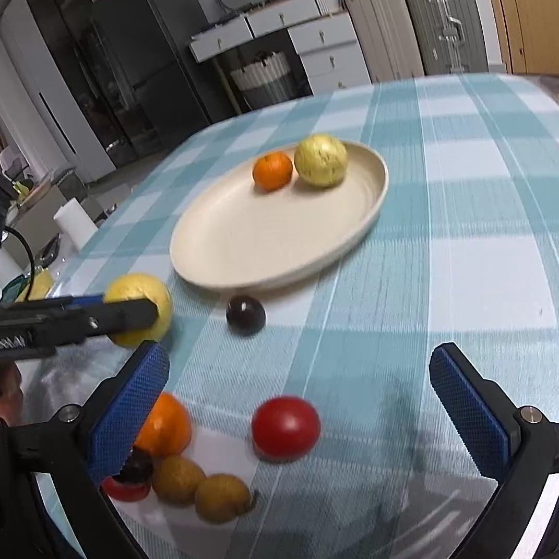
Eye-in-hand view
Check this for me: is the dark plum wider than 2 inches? nope
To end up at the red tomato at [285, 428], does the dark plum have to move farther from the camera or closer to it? closer
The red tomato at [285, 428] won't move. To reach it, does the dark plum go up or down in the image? down
